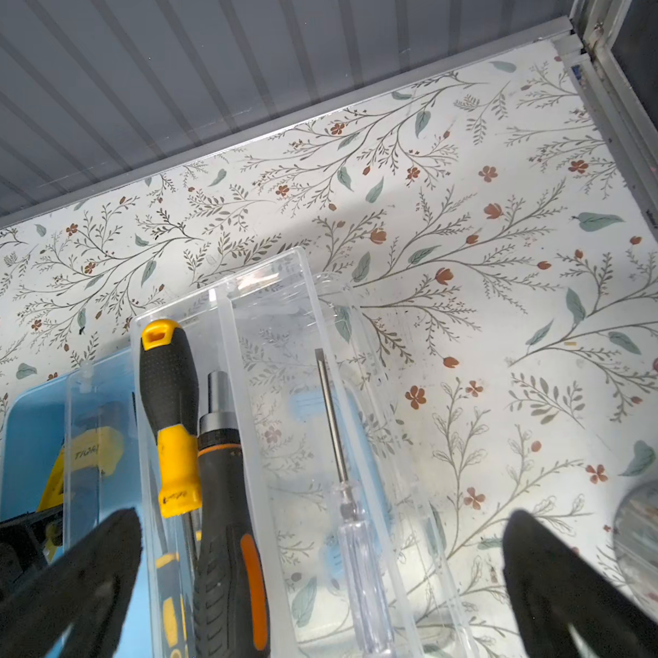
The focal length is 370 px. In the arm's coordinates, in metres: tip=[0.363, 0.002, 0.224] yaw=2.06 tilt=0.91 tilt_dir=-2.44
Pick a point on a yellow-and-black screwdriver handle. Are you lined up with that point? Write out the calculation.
Yellow-and-black screwdriver handle: pixel (166, 362)
Where the gripper would land if it went straight down: (371, 513)
Error right in the picture ≈ -0.112 m
Error up in the picture ≈ 0.075 m
Picture right, in the arm's axes = (cos(yaw), sin(yaw)) = (cos(2.06), sin(2.06)) = (-0.470, 0.883)
Picture up, in the arm's axes = (-sin(yaw), cos(yaw)) = (-0.883, -0.470)
Move = error right × picture right + error up × picture up = -0.112 × (-0.470, 0.883) + 0.075 × (-0.883, -0.470) = (-0.014, -0.134) m
New position = tip + move = (0.363, 0.002) + (-0.014, -0.134) = (0.349, -0.132) m
Distance to move = √((-0.014)² + (-0.134)²) = 0.135 m
Lined up (within 0.02 m)? 0.135 ≥ 0.02, so no
